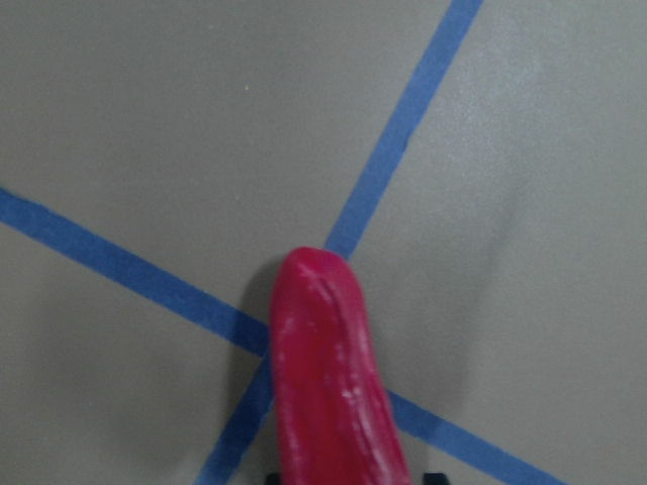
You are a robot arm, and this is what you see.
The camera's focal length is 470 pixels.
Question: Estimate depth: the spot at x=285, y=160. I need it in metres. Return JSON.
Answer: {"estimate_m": 0.157}

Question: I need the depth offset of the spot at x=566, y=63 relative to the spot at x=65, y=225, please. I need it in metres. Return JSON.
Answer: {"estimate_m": 0.026}

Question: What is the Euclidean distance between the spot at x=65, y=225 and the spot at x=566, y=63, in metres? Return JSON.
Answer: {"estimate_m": 0.184}

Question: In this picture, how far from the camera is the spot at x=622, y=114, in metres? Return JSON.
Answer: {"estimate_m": 0.176}

